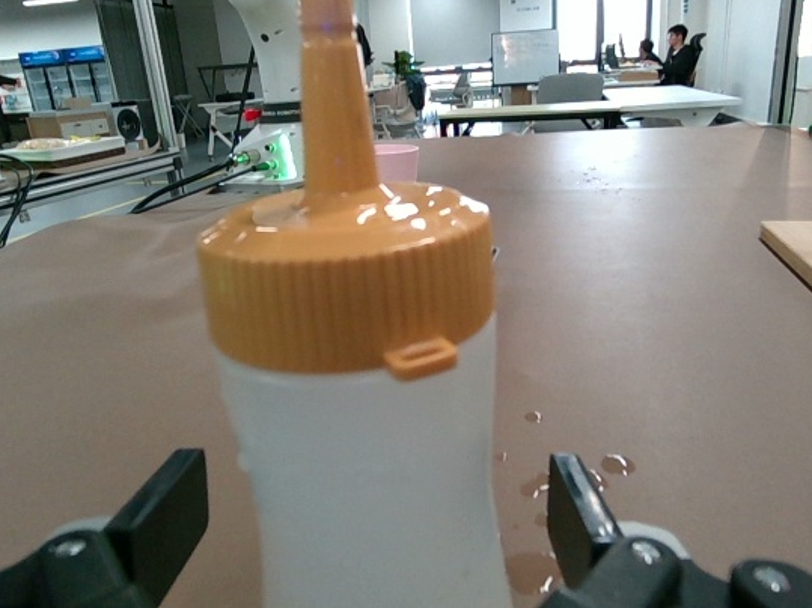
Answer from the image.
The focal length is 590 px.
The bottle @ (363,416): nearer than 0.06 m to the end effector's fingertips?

no

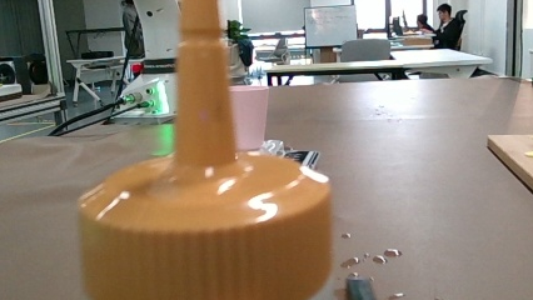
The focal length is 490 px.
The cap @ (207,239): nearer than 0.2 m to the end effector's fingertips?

yes

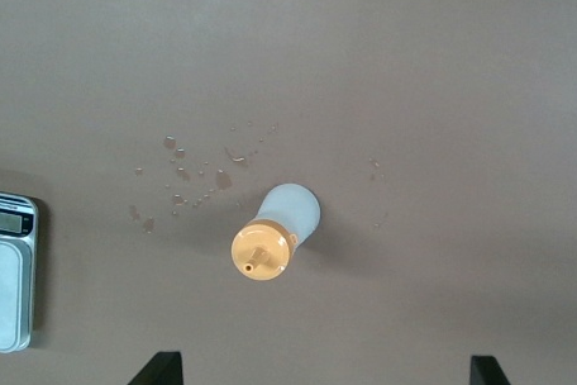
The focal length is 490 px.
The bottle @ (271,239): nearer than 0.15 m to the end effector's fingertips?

no

